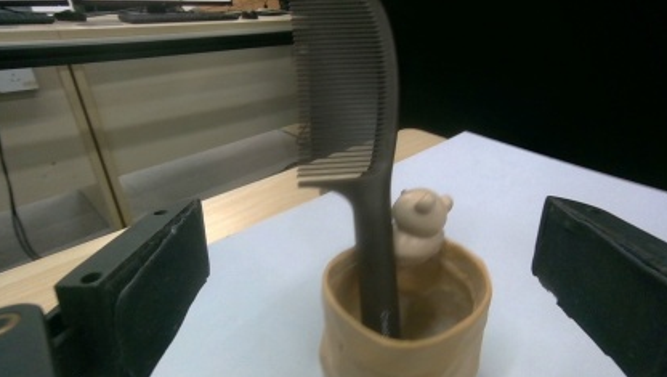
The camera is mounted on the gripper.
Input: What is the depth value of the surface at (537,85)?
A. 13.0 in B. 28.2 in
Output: B.
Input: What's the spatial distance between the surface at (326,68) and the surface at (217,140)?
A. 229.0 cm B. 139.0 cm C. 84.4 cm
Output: B.
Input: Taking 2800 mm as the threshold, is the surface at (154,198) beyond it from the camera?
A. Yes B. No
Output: B.
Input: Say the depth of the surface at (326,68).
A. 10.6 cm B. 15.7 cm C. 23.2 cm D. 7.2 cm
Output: B.
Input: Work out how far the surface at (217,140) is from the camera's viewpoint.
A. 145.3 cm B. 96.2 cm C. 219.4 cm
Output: A.
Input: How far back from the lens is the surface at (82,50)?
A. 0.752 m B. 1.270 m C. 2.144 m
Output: A.
